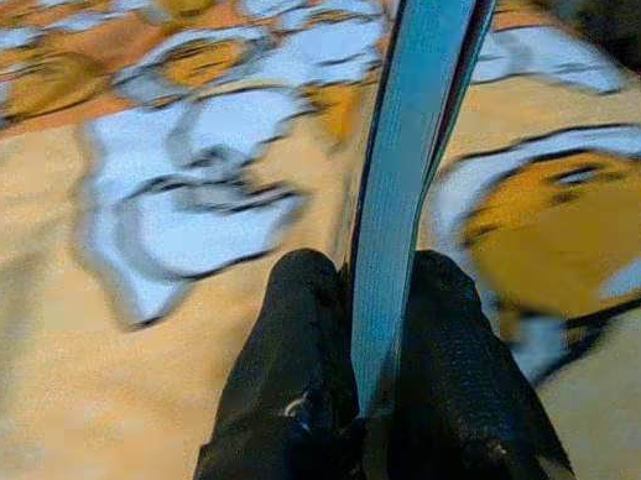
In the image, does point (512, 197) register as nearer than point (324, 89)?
Yes

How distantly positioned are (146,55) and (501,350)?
0.63 meters

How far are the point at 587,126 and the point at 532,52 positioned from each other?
0.14 meters

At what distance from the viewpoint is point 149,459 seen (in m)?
0.23

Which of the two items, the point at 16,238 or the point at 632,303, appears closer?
the point at 632,303

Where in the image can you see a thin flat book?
[427, 95]

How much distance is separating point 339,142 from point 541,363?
0.711ft

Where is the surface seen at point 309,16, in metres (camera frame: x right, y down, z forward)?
(-0.012, -0.268, 0.599)

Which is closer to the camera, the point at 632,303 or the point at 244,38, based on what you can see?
the point at 632,303

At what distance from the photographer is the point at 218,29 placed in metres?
0.63

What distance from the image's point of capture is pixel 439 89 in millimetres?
62

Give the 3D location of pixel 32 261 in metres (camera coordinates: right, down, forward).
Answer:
(-0.182, 0.014, 0.320)

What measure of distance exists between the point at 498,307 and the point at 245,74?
35.7 cm

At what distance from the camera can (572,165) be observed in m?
0.32

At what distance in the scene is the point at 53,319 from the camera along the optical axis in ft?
0.95

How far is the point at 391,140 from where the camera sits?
63mm

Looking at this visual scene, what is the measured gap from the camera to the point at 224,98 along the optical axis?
41.5 cm

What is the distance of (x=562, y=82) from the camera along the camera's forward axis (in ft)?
1.31
